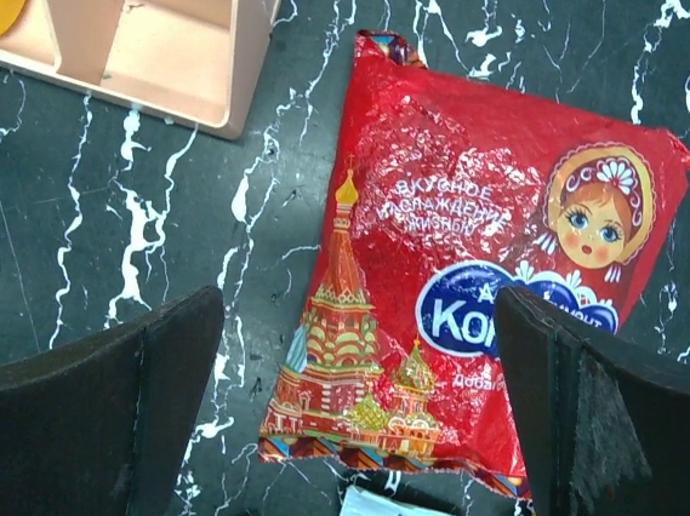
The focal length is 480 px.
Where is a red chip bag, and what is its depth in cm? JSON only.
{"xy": [474, 188], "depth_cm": 24.9}
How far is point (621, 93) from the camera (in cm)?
30.9
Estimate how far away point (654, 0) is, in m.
0.31
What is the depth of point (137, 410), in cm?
9.3
